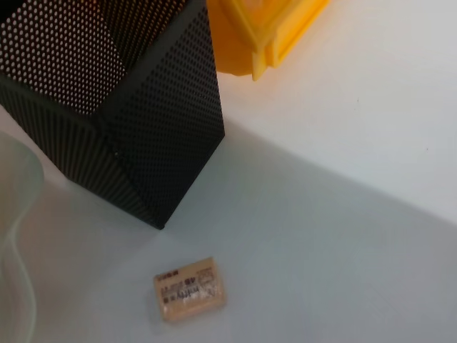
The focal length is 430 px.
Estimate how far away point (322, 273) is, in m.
0.22
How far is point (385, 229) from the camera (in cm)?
23.1
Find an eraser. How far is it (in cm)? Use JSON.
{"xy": [189, 289], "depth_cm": 21.3}
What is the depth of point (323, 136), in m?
0.26
